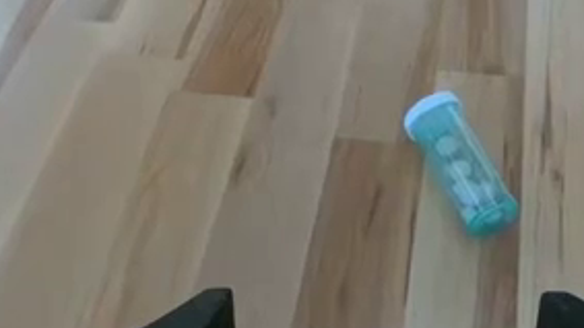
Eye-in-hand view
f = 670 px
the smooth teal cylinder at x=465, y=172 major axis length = 6.7 cm
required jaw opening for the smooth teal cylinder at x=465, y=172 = 2.5 cm
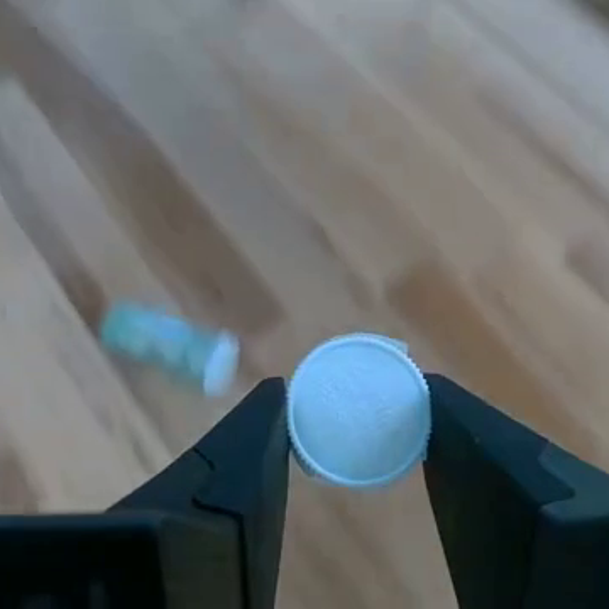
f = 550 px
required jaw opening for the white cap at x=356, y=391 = 2.4 cm
